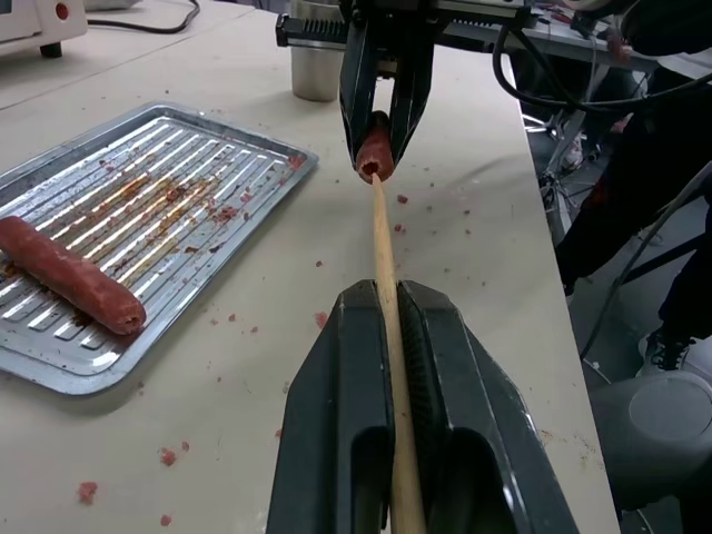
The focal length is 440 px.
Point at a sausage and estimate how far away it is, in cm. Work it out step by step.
Location: (70, 275)
Endpoints: (57, 292), (81, 258)
Size in pixels = √((81 − 57)² + (292 − 258)²) = 42 px
Physical size ≈ 1.7 cm
Depth = focal length × physical size ÷ size in pixels = 440 × 1.7 ÷ 42 = 17.8 cm
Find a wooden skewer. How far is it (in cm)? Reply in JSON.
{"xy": [406, 503], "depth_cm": 6.4}
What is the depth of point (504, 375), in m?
0.068
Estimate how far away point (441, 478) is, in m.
0.061
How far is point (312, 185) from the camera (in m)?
0.306
